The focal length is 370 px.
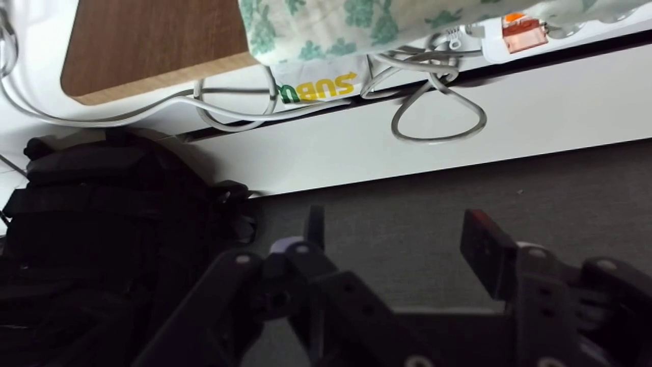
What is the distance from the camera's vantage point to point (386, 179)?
63.6cm

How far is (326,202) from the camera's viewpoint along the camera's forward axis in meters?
0.656

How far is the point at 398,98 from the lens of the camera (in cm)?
49.1

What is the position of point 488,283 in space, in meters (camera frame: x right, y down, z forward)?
(0.060, 0.036, 0.139)

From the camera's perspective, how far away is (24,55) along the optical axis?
0.486m

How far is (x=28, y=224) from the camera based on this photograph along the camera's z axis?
1.767ft

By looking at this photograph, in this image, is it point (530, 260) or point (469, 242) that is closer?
point (530, 260)

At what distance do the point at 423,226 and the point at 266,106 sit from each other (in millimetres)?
296

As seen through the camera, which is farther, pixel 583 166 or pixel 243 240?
pixel 243 240

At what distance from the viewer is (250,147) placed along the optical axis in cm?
59.0

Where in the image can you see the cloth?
[346, 25]

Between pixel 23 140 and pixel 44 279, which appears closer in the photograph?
pixel 44 279

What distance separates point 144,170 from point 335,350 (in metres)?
0.559

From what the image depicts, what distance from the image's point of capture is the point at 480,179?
0.581 metres

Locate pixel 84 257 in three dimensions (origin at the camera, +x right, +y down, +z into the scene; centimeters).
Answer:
(-33.4, 9.9, 51.3)

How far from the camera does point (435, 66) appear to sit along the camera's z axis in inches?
16.39

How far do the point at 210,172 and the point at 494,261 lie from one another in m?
0.576

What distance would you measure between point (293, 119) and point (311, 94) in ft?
0.235
